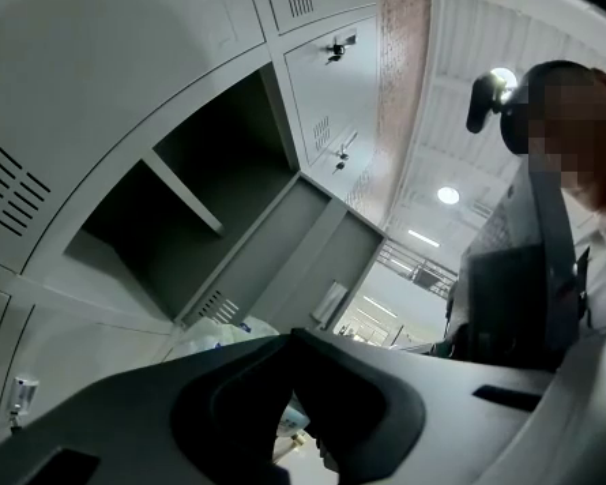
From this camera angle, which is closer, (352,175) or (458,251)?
(352,175)

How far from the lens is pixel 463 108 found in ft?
9.299

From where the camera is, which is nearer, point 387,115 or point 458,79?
point 387,115

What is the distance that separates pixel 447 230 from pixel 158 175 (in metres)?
6.564

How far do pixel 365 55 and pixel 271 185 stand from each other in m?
0.451

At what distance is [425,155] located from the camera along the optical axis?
410.2cm

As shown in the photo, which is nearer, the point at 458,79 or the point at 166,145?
the point at 166,145

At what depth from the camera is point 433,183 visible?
4.476m

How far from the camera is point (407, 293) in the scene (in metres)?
4.504

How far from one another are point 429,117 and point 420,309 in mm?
4137

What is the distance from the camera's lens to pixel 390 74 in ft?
5.148

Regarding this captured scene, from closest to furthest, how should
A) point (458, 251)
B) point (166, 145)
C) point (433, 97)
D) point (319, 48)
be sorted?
1. point (319, 48)
2. point (166, 145)
3. point (433, 97)
4. point (458, 251)

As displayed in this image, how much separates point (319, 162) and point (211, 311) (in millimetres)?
435

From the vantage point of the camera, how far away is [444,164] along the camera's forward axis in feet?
12.959

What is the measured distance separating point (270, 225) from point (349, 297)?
0.226m

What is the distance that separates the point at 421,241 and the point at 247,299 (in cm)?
627.2

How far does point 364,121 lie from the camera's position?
61.9cm

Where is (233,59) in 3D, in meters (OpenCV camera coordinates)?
(-0.087, -0.236, 0.200)

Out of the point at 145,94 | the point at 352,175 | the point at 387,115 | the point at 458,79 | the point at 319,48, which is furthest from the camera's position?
the point at 458,79

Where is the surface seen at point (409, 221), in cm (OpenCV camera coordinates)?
(307.7, -59.2, 559.9)

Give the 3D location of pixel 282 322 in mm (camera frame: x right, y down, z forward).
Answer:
(-40, 160, 396)

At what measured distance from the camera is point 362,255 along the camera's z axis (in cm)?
44.8

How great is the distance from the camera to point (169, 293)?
1.258 ft
